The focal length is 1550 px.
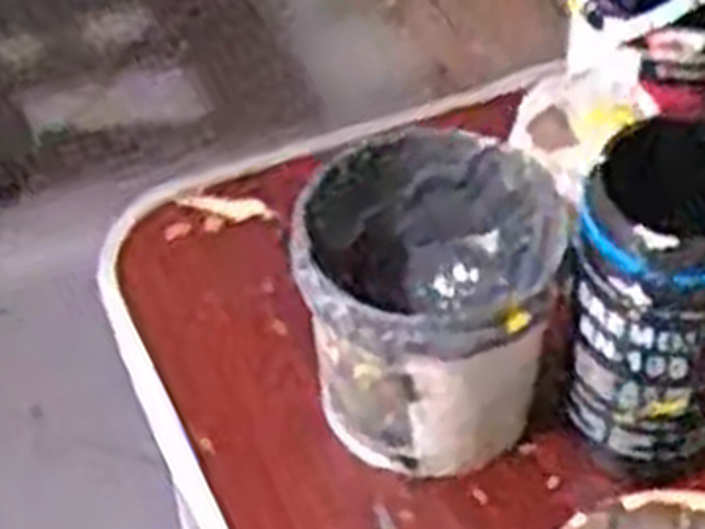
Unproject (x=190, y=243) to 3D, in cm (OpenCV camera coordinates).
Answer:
(-8.6, -1.2, 86.0)

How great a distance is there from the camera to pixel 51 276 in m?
1.675

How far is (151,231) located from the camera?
85.7cm

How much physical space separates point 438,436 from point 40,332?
1002 millimetres

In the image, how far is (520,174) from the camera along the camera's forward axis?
71.8cm

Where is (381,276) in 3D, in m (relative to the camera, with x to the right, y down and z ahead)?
(0.016, 0.006, 0.791)

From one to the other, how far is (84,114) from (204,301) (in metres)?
1.164

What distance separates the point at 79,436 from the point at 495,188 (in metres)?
1.019

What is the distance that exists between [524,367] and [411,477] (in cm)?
7.8

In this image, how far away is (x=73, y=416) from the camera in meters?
1.681

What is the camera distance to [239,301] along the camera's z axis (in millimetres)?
846

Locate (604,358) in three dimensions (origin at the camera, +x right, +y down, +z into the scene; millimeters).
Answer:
(114, 42, 692)

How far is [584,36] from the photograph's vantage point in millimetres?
816

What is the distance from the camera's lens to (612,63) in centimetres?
81.7

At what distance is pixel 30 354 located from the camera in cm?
168.0

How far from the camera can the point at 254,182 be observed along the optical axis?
0.894 metres
